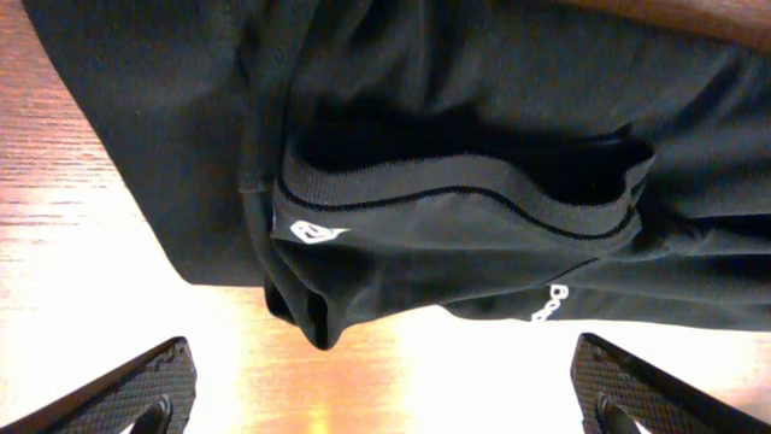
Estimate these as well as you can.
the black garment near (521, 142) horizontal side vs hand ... right
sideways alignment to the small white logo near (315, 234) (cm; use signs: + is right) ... -2.7
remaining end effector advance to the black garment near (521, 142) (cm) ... 8.6
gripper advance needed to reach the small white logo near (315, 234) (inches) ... 2.4
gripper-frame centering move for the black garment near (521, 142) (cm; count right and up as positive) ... (5.6, 2.9)
